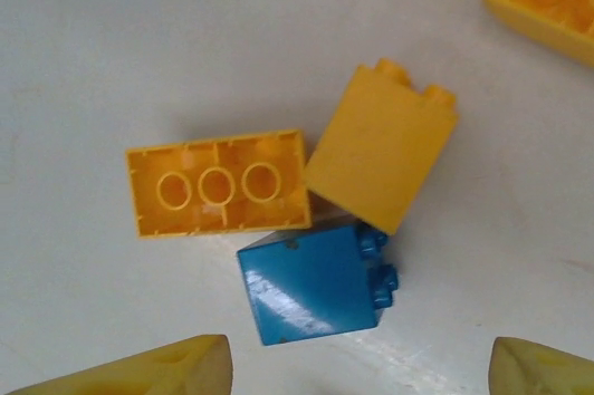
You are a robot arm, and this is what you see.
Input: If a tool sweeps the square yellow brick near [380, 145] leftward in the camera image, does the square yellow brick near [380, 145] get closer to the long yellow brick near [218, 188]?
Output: yes
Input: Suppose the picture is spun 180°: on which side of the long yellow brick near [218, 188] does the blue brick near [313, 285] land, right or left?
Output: left
